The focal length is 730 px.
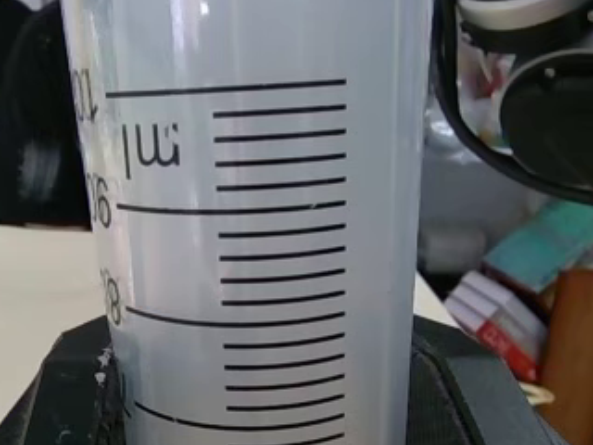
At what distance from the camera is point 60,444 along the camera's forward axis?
0.211 ft

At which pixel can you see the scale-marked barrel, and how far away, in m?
(273, 295), 0.069 m

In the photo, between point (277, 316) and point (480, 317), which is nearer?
point (277, 316)

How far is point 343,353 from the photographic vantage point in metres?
0.072

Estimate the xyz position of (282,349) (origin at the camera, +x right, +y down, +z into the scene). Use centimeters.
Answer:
(-0.1, 1.2, 7.0)

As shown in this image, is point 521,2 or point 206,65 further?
point 521,2

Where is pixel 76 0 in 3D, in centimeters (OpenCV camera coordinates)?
(-2.1, -2.1, 6.9)

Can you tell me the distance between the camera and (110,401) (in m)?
0.074

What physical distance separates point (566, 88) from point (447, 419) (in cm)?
24.1

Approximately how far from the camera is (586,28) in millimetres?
284

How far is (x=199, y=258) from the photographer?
0.068m

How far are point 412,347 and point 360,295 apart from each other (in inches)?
0.60

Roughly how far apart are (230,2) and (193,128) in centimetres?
1.1

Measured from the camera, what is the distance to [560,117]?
29.8cm

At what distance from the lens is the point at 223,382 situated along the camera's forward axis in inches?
2.80

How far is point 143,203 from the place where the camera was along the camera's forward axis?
0.227ft

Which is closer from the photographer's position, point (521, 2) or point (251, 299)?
point (251, 299)
